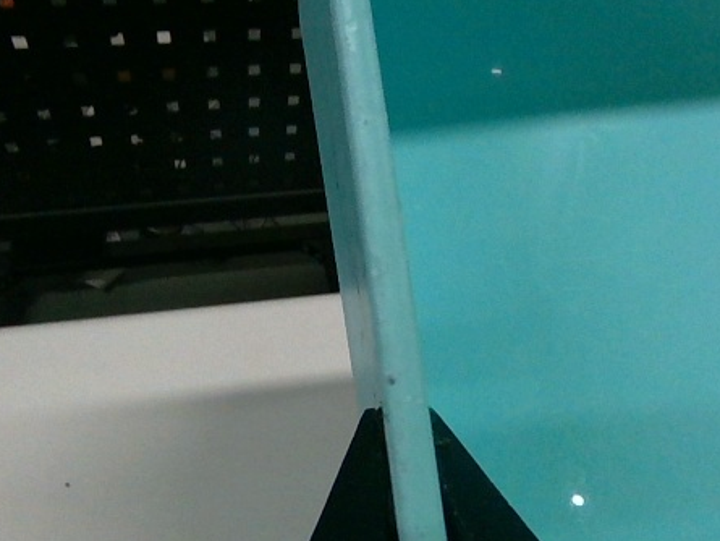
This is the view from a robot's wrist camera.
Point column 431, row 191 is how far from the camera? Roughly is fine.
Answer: 0.17 metres
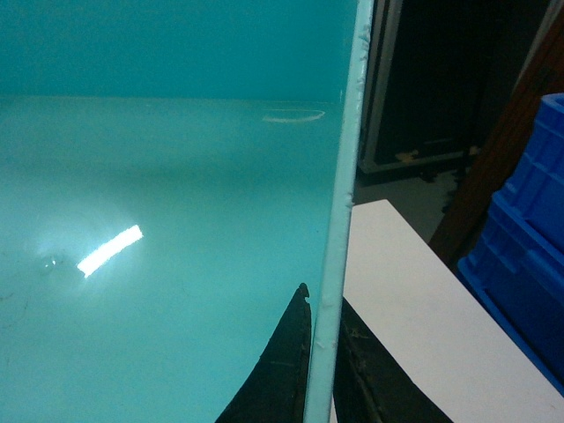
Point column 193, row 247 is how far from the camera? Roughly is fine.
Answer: 0.17 metres
